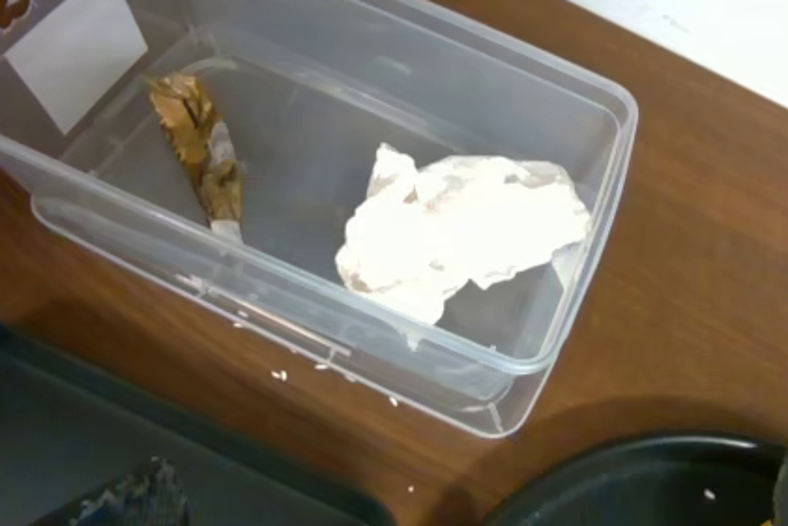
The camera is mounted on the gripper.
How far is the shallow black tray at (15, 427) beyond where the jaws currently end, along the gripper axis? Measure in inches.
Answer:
About 6.7 inches along the axis.
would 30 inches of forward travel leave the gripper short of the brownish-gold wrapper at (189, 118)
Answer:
no
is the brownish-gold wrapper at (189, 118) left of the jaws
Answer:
yes
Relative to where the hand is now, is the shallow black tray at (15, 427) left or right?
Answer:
Left, that's it.
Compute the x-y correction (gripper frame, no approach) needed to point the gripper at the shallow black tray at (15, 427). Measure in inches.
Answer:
Go 9.5 inches to the left and 5.3 inches down.
